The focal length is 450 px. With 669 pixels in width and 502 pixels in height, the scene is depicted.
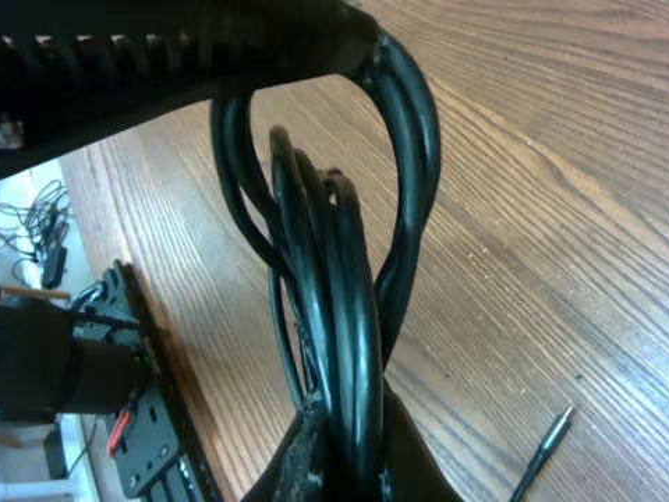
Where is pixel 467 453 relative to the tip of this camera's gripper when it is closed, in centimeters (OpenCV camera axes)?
(7.7, 9.4, 18.5)

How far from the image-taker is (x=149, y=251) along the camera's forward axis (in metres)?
0.538

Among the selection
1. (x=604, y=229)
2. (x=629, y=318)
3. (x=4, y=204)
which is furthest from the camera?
(x=4, y=204)

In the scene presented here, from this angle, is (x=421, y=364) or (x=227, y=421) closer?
(x=421, y=364)

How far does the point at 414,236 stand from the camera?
9.2 centimetres

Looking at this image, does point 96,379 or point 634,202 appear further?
point 96,379

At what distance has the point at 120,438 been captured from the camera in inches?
16.53

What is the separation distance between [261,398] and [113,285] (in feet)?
0.783

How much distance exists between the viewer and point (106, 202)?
629mm

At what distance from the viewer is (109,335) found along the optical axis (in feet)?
1.524

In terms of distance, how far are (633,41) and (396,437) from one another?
0.362 metres

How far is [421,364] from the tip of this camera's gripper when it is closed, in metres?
0.232

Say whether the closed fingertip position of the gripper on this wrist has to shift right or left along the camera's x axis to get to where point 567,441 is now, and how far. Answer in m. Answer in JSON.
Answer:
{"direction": "right", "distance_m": 0.128}

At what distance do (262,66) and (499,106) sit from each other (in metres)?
0.314

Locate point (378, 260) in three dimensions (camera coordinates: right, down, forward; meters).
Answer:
(0.036, 0.007, 0.364)

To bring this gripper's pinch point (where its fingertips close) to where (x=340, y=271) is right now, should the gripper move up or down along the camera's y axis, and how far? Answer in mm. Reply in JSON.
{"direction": "up", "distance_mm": 31}

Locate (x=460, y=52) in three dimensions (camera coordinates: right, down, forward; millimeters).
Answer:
(111, -175, 389)

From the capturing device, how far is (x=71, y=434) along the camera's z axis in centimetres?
188.4

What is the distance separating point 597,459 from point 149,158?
58.4 centimetres

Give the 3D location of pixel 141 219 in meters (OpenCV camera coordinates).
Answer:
(-0.234, -0.038, 0.570)

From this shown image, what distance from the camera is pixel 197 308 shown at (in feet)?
1.510

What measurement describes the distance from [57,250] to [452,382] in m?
2.767

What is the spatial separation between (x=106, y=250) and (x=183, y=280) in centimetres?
16.6

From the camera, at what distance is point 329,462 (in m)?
0.066

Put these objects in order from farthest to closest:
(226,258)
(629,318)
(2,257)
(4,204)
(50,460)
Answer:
(4,204), (2,257), (50,460), (226,258), (629,318)

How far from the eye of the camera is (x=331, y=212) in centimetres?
8.6

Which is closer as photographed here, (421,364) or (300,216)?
(300,216)
